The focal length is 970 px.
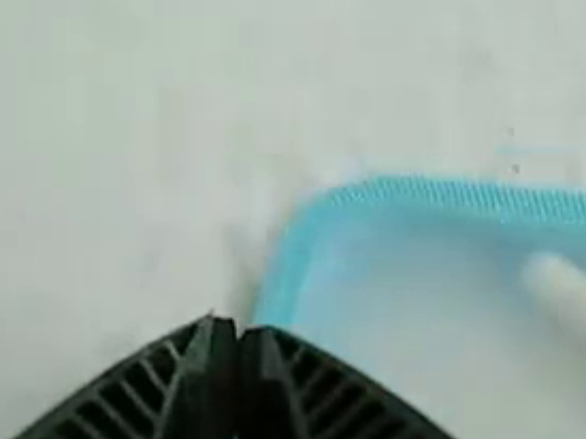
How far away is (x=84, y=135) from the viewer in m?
0.231

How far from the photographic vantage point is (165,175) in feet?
0.732

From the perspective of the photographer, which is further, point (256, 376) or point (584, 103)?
point (584, 103)

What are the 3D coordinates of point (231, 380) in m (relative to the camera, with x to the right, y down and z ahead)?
(-0.008, 0.021, 0.128)

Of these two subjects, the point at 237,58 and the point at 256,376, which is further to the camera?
the point at 237,58

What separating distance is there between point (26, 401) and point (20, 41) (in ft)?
0.314

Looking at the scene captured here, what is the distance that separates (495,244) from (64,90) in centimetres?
11.0

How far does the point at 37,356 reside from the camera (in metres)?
0.207

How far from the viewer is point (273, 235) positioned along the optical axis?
213 millimetres

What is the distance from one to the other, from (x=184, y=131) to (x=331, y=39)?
0.141 ft

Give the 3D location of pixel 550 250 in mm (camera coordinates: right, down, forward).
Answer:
(54, 6, 205)

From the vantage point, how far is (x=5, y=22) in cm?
25.0

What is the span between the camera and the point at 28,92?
23.8 cm

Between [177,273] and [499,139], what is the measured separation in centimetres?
7.8

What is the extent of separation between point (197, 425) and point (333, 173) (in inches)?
4.21

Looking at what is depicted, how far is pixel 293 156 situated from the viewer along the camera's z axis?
222 mm

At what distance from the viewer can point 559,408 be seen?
0.629 feet

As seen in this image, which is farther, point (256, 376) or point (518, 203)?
point (518, 203)

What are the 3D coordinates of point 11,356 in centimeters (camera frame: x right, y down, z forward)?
(-6.0, 2.9, 20.8)

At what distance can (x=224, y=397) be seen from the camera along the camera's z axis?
12.6 centimetres

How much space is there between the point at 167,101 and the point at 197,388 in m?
0.125
